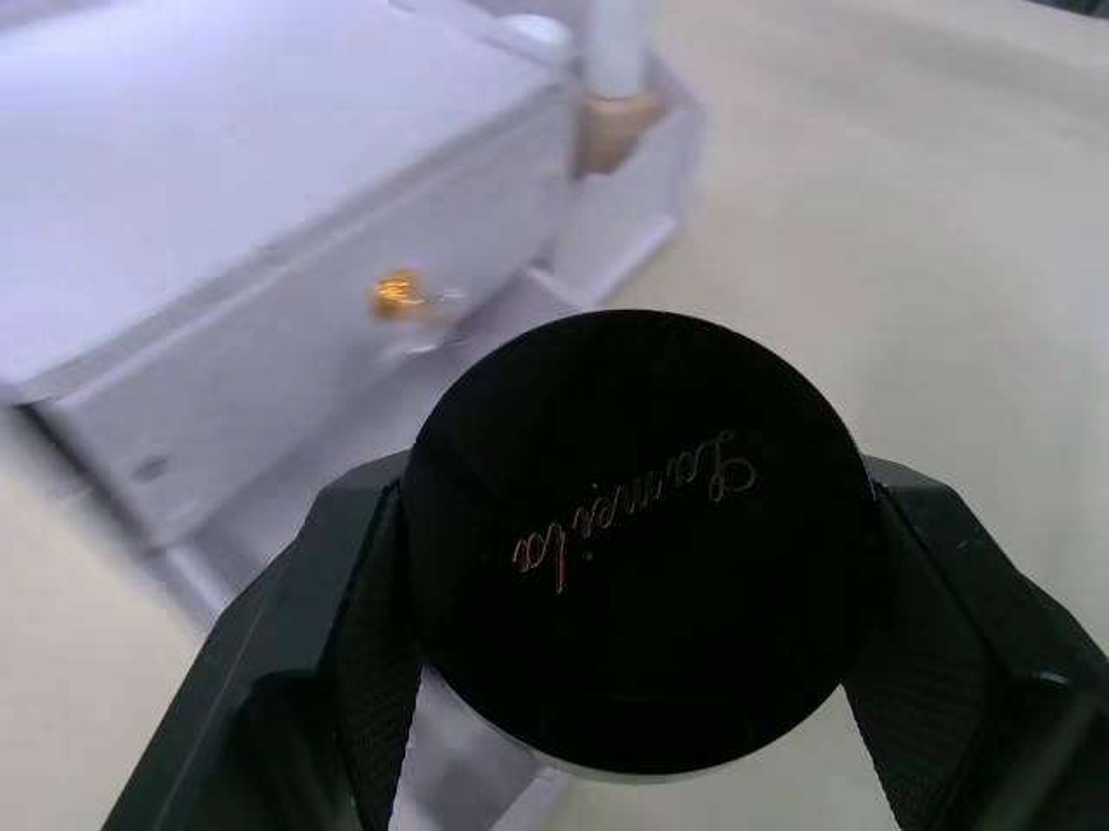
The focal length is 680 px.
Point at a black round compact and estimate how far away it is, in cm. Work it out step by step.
Location: (645, 527)
Edges: (411, 569), (878, 516)
Size in the image = sqrt((878 - 411)^2 + (569 - 516)^2) = 470 px
Real size: about 5.0 cm
Depth = focal length * real size / size in the image = 680 * 5.0 / 470 = 7.2 cm
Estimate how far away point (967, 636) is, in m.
0.059
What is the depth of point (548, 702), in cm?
6.8
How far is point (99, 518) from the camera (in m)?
0.137
